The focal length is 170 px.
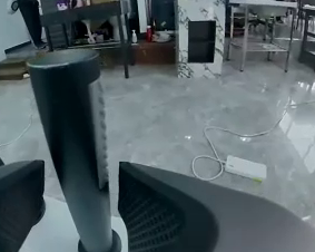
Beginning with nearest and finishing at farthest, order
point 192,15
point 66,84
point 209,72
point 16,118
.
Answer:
1. point 66,84
2. point 16,118
3. point 192,15
4. point 209,72

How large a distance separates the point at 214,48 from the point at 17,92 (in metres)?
2.33

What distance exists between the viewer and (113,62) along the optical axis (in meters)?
2.19

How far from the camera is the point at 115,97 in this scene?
60.63 inches

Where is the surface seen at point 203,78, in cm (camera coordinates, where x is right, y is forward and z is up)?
(50.4, 186.3, 48.0)

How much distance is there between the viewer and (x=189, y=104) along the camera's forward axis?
1.50 meters

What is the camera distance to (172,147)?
112.0 cm

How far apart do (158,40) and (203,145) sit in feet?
5.05

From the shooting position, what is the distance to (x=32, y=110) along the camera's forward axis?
4.250 ft

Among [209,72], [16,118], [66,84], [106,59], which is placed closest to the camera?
[66,84]

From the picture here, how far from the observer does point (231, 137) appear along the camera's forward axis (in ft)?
3.96

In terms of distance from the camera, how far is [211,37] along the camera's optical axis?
161.9 centimetres

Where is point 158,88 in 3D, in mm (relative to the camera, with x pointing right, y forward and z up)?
(21, 1690, 359)

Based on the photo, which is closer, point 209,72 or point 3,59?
point 209,72

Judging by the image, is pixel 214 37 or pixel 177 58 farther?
pixel 177 58

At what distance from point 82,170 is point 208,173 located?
996mm

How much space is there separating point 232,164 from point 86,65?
109.6cm

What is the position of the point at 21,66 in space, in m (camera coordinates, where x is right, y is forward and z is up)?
(-2.049, 1.900, 0.864)

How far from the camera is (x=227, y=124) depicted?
1311mm

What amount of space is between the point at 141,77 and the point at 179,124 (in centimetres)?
86.6

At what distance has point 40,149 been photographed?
3.208ft

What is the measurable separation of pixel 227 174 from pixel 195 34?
1280mm

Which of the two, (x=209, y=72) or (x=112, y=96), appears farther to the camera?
(x=209, y=72)
